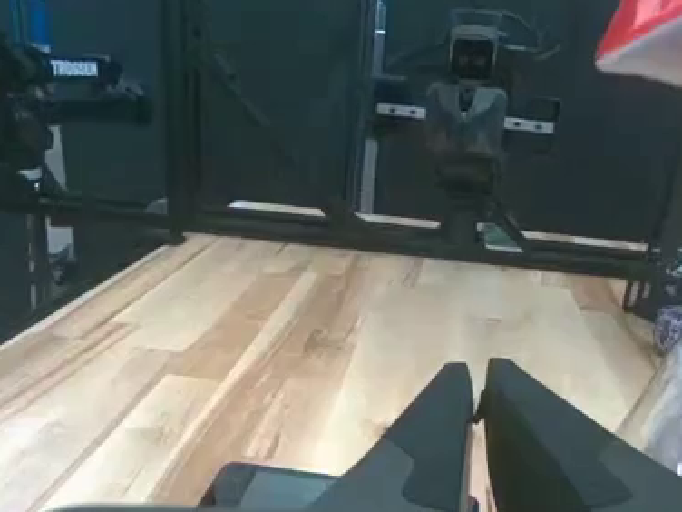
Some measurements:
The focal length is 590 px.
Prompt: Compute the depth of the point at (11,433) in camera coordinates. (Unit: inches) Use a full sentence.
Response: The point at (11,433) is at a depth of 15.4 in.

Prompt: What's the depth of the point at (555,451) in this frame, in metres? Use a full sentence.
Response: The depth of the point at (555,451) is 0.065 m.

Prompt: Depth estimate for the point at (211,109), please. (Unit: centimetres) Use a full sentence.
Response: In camera coordinates, the point at (211,109) has a depth of 78.7 cm.

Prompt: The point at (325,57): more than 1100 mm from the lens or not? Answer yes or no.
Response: No

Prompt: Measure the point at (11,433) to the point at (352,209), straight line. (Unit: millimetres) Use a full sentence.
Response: The direct distance between the point at (11,433) and the point at (352,209) works out to 503 mm.

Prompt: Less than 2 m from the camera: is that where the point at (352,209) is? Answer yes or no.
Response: Yes

